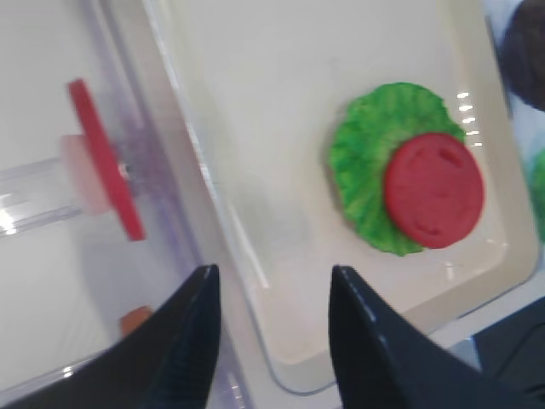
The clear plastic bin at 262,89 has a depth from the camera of 28 centimeters.
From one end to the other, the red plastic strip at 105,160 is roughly 7 centimeters.
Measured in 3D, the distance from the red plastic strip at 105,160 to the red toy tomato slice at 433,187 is 22 centimeters.
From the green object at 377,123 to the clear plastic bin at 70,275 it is 22 centimeters.
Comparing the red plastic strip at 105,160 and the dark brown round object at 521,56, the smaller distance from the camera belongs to the red plastic strip.
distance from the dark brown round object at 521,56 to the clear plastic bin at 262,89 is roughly 21 centimeters
